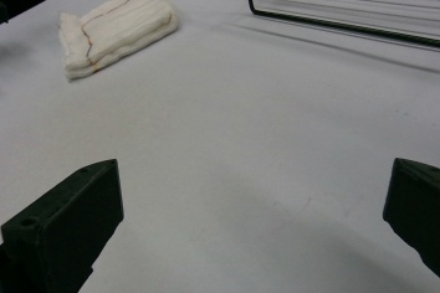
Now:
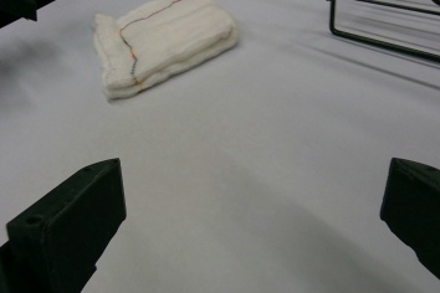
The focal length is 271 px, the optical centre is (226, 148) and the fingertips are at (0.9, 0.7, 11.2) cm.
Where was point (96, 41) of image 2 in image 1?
[61, 35]
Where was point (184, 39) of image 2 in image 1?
[131, 26]
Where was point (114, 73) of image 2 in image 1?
[72, 57]
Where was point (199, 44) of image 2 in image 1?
[143, 28]
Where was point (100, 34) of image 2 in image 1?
[64, 29]
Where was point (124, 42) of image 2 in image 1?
[84, 34]
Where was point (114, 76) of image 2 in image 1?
[72, 58]
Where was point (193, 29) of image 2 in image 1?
[139, 17]
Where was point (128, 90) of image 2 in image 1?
[84, 70]
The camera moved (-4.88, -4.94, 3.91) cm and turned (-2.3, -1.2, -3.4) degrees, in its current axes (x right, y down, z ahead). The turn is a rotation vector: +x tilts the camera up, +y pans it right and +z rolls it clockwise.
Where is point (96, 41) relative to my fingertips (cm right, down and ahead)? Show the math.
Same point in image 1: (61, 35)
Lens distortion: small
Without the rotation = (61, 35) rotated by (2.3, 1.2, 3.4) degrees = (73, 14)
Disparity in y = 14 - 41 = -27 px
Pixels from centre = 14 - 148 = -134 px
Depth = (focal length · move down - pixels from centre · move ahead) / disparity = (271 · (-4.94) - (-134) · 3.91) / (-27) = (-1338.74 - (-523.94)) / (-27) = -814.8 / (-27) = 30.2 cm
Right of the camera ≈ -14.7 cm
Down from the camera ≈ -12.1 cm
Offset = (right, down, depth) - fingertips = (-14.7, -12.1, 30.2) - (0.9, 0.7, 11.2) = (-15.6, -12.8, 19.0) cm
Would the fingertips close on that exact spot? no
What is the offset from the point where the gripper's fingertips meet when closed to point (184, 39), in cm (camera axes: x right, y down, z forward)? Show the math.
Same point in image 1: (131, 26)
Lens distortion: small
Without the rotation = (131, 26) rotated by (2.3, 1.2, 3.4) degrees = (143, 8)
Disparity in x = 143 - 184 = -41 px
Pixels from centre = 143 - 226 = -83 px
Depth = (focal length · move right - pixels from centre · move ahead) / disparity = (271 · (-4.88) - (-83) · 3.91) / (-41) = (-1322.48 - (-324.53)) / (-41) = -997.95 / (-41) = 24.3 cm
Right of the camera = (x - centre x) · depth / focal length = (184 - 226) · 24.3 / 271 = -3.8 cm
Down from the camera = (y - centre y) · depth / focal length = (39 - 148) · 24.3 / 271 = -9.8 cm
Offset = (right, down, depth) - fingertips = (-3.8, -9.8, 24.3) - (0.9, 0.7, 11.2) = (-4.7, -10.5, 13.1) cm
Would the fingertips close on that exact spot? no
